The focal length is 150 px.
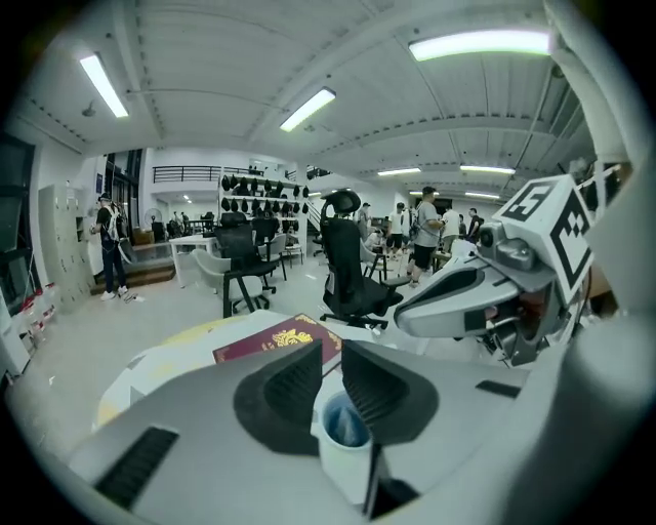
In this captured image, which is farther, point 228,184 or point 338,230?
point 228,184

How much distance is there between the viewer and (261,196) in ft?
9.808

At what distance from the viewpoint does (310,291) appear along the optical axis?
2.227 metres

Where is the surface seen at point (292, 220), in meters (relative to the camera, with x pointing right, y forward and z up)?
(-0.858, 3.588, 1.034)

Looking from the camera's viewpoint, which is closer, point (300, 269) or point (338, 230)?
point (338, 230)

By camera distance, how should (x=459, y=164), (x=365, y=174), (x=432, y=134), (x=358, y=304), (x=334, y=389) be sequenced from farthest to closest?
(x=365, y=174) > (x=459, y=164) > (x=432, y=134) > (x=358, y=304) > (x=334, y=389)

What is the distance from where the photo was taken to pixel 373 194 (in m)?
4.784

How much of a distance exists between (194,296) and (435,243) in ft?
12.014

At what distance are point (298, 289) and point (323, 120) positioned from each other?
3017mm

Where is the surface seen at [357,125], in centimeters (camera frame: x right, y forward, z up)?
(54.0, 231.1, 260.3)

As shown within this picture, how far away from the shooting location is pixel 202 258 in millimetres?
1017

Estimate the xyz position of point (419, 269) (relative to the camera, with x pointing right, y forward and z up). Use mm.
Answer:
(1531, 2378, -87)

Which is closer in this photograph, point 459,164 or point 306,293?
point 306,293

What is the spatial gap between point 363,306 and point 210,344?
95.4 cm

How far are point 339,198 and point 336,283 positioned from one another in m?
0.580

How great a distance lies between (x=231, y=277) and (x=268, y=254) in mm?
952

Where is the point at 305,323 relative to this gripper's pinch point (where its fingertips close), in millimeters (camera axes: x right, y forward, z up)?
(-59, 230, -84)

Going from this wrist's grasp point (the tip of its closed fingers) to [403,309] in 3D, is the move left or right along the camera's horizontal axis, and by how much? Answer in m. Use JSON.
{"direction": "right", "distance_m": 0.076}

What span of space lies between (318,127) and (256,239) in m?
2.511

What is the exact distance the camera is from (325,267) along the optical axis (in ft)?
11.197

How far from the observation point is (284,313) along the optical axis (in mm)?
1658

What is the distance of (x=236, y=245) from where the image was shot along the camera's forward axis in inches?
71.68

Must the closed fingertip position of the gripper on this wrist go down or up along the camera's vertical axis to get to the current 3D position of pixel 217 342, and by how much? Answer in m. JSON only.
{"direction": "down", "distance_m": 0.133}

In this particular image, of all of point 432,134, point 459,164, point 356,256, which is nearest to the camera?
point 356,256

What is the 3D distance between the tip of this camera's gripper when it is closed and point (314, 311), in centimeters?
173.5

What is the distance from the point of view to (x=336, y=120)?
2.193 metres

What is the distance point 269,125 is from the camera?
231.4 cm
